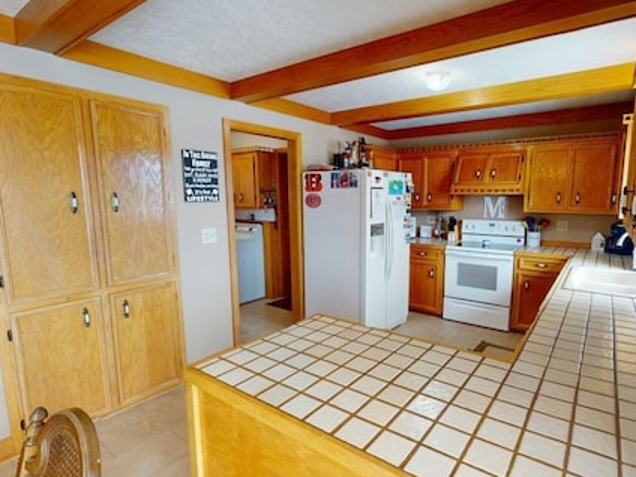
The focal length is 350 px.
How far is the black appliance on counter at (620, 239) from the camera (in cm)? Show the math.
Edge pixels: (620, 219), (620, 255)
Real size ≈ 35.1 cm
Size in the image = 255 - 219 = 36 px
Depth = focal length * real size / size in the image = 350 * 35.1 / 36 = 341.2 cm
